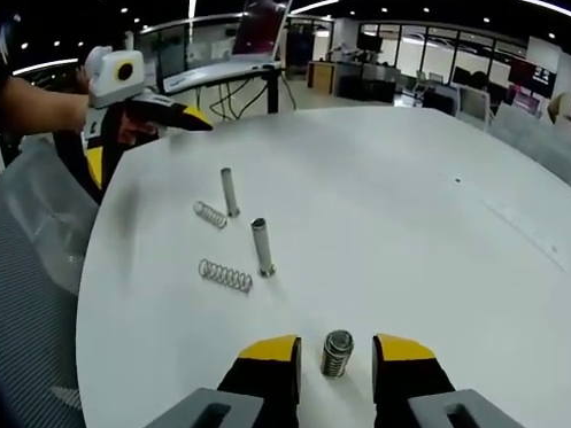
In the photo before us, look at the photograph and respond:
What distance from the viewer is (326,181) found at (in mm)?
341

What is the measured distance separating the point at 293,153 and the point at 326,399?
1.254ft

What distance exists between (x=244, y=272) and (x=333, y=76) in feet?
17.078

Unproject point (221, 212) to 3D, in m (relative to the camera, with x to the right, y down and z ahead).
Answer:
(-0.079, -0.002, 0.294)

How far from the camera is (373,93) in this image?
449.4 cm

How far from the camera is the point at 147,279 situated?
21.3cm

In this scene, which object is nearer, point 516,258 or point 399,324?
point 399,324

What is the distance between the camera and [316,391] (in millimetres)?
129

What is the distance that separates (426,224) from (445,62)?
248.81 inches

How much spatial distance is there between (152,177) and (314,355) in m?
0.393

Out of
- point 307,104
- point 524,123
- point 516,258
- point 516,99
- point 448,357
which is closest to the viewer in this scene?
point 448,357

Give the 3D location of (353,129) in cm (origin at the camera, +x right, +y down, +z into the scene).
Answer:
(15.6, -20.8, 54.7)

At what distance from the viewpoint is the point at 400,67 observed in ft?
16.079

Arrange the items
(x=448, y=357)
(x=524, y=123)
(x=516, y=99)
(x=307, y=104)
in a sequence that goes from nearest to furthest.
(x=448, y=357)
(x=524, y=123)
(x=516, y=99)
(x=307, y=104)

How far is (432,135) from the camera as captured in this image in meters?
0.552

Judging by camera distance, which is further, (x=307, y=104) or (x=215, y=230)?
(x=307, y=104)

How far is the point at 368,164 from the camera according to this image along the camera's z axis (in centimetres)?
38.7

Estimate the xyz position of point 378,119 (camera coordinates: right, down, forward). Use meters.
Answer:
(0.260, -0.281, 0.638)

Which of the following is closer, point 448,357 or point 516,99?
point 448,357

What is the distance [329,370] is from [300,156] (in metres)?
0.348

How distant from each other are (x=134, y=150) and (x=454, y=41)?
6.512 m

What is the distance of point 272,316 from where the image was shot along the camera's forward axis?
0.593 feet

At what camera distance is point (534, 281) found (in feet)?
0.540
